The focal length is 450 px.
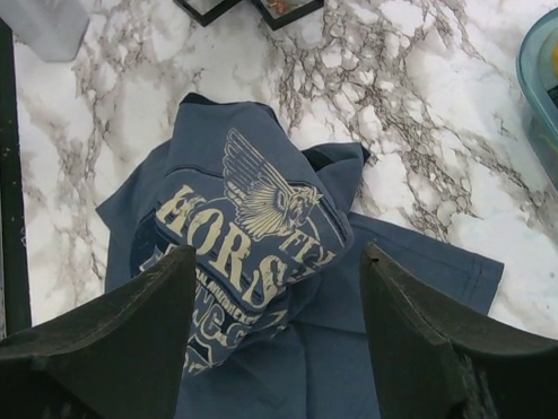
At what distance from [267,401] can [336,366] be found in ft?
0.199

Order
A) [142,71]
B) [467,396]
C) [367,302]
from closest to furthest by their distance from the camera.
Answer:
1. [467,396]
2. [367,302]
3. [142,71]

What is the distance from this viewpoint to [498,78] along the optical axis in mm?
440

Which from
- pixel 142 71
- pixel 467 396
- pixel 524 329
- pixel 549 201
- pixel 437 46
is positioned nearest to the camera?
pixel 467 396

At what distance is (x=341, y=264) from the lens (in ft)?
1.270

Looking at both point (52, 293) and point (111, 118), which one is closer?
point (52, 293)

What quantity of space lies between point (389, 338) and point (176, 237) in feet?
0.901

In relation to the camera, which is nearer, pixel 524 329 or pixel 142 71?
pixel 524 329

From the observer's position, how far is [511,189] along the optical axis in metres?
0.396

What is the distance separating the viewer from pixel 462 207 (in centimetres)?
39.7

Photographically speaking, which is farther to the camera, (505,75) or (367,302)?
(505,75)

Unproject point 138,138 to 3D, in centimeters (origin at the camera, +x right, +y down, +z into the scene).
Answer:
(-15.0, -7.6, 47.7)

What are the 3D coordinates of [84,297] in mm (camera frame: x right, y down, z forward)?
(-181, 82, 420)

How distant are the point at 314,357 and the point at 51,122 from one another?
1.266 ft

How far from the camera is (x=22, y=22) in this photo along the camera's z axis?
1.553 ft

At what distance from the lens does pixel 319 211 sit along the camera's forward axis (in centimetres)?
29.5

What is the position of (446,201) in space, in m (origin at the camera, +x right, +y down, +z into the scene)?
(0.154, -0.007, 0.401)

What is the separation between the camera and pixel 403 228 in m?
0.393

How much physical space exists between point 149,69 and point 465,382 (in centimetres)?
51.9

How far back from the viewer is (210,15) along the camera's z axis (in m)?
0.524

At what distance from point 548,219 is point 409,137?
0.145m

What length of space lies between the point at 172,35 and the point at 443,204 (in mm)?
365

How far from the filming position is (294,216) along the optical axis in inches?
12.13
